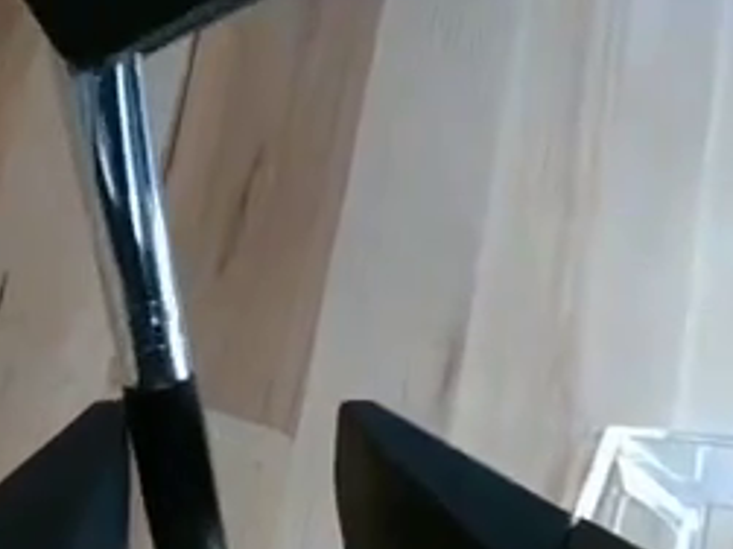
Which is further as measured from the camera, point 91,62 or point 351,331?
point 351,331

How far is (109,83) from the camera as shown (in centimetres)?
8.7

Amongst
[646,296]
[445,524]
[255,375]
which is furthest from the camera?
[646,296]

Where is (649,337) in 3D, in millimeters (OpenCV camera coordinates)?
(73, 17, 276)

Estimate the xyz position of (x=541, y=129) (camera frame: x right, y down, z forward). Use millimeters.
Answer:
(41, -35, 245)

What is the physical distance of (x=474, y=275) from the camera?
224mm

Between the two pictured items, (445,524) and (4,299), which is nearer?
(445,524)

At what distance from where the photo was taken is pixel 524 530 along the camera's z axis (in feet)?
0.26

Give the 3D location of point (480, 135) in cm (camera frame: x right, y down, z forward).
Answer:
(2.5, -3.2, 22.8)

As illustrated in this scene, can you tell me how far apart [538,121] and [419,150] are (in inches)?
1.76

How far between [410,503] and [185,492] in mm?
24

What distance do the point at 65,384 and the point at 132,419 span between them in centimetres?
5.9

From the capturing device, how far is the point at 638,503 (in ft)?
0.88

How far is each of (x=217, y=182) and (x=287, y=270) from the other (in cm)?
2.3

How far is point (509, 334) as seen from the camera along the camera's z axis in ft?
0.76

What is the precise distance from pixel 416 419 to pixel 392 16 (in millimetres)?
86

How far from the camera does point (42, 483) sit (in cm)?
7.7

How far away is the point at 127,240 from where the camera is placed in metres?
0.09

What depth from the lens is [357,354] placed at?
0.642ft

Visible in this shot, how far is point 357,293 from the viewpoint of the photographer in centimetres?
19.7

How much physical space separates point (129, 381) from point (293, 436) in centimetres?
9.1

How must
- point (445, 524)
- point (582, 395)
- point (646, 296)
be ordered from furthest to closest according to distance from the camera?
point (646, 296) > point (582, 395) > point (445, 524)
